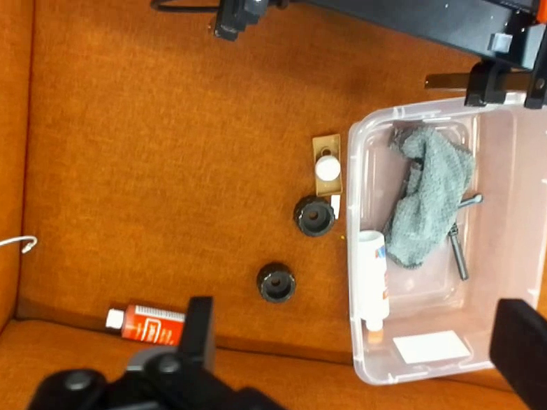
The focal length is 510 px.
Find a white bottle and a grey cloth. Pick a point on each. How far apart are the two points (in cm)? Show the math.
White bottle: at (373, 275), depth ~ 77.0 cm
Grey cloth: at (429, 195), depth ~ 74.6 cm
Gap across the image ~ 14.0 cm
Depth gap = 77.0 - 74.6 = 2.4 cm
Total distance = sqrt(gap across the image**2 + depth gap**2) = sqrt(14.0**2 + 2.4**2) = 14.2 cm
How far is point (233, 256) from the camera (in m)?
0.817
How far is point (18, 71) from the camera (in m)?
0.645
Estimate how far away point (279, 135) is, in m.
0.755
